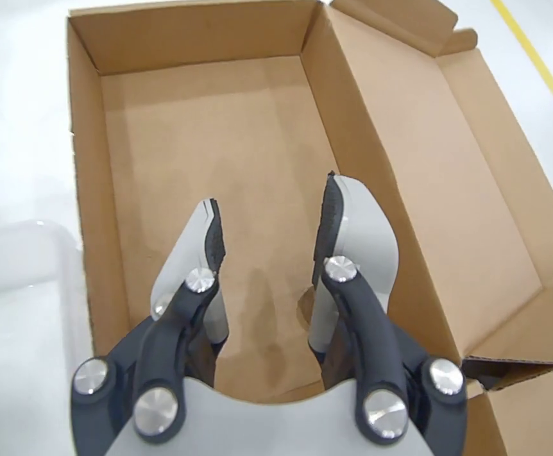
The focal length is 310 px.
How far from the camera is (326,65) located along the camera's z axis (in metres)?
0.273

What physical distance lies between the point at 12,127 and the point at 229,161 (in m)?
0.193

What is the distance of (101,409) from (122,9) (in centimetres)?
27.4

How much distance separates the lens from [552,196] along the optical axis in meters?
0.330

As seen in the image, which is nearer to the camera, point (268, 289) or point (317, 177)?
point (268, 289)

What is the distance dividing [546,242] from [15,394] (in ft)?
1.656

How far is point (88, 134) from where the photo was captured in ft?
0.728

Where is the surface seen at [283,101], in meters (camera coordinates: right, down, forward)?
(0.004, -0.127, 0.299)

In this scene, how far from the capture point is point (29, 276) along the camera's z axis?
8.77 inches

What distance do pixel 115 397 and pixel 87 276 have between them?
12.9cm

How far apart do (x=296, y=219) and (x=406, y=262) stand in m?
0.098

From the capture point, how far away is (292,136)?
0.957 ft

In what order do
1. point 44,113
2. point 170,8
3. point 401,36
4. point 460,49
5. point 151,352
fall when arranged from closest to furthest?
point 151,352, point 170,8, point 44,113, point 401,36, point 460,49

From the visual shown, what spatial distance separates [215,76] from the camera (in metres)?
0.292

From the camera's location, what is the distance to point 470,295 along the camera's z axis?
0.728 ft

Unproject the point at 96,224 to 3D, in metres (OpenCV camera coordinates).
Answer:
(-0.123, -0.003, 0.208)

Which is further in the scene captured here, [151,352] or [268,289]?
[268,289]

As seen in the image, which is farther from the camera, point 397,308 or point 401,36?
point 401,36

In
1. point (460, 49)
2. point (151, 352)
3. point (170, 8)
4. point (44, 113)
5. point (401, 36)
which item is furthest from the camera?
point (460, 49)

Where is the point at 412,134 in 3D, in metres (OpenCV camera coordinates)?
(0.117, -0.081, 0.257)

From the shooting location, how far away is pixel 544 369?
0.180 m

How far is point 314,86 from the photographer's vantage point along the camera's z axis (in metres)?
0.300

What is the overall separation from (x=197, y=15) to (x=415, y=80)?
0.223 metres
